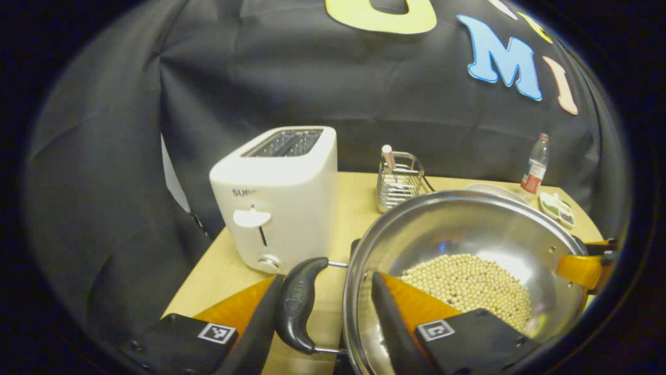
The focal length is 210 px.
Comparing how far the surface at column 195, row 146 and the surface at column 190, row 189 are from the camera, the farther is the surface at column 190, row 189.
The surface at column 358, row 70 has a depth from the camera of 43.5cm.
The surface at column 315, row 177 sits 18.5cm from the camera.
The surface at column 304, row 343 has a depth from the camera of 7.5cm.
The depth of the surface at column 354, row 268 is 13.3cm.
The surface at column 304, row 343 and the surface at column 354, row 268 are 7.0cm apart.
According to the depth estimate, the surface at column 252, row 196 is 17.7cm from the camera.
